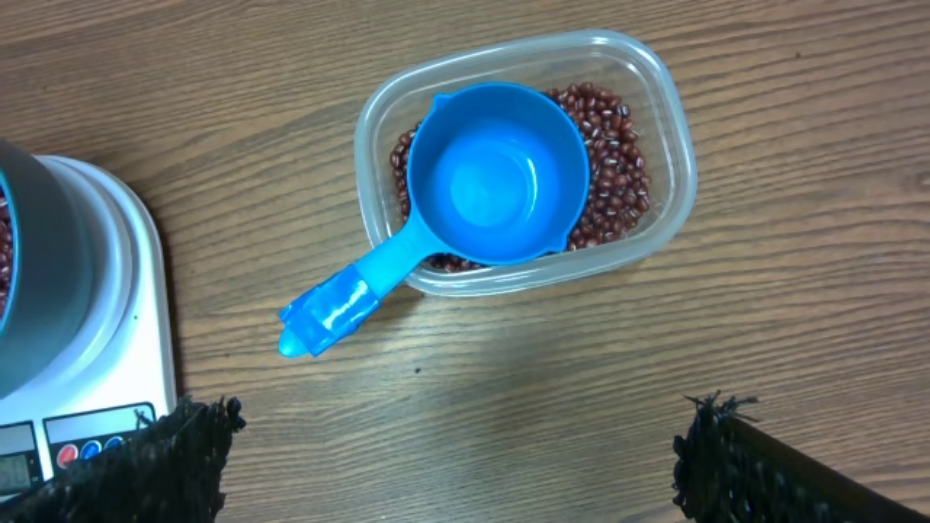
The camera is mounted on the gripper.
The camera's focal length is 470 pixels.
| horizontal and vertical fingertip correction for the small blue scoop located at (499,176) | 2cm to the right, 0cm up |
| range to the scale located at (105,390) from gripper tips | 28cm |
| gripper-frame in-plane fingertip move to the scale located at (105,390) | 21cm to the left, 11cm down |
